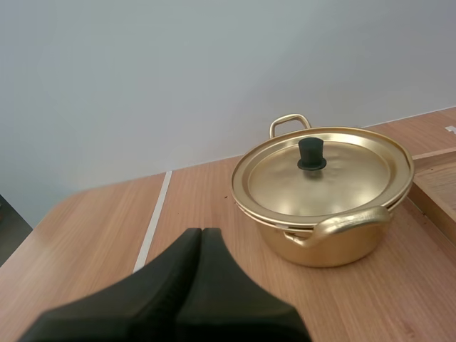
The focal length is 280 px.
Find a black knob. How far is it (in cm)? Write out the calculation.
Location: (312, 160)
Edges: (312, 137), (312, 169)
Apparent span = 169 - 137 = 32 px
True span ≈ 3.0 cm
Depth = focal length · true span / apparent span = 280 · 3.0 / 32 = 26.2 cm
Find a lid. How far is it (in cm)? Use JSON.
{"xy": [306, 176], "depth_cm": 25.9}
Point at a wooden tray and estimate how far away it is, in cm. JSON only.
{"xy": [432, 192], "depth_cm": 27.4}
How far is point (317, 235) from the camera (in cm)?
19.2
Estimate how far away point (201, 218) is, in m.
0.368
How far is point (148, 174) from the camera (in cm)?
51.3
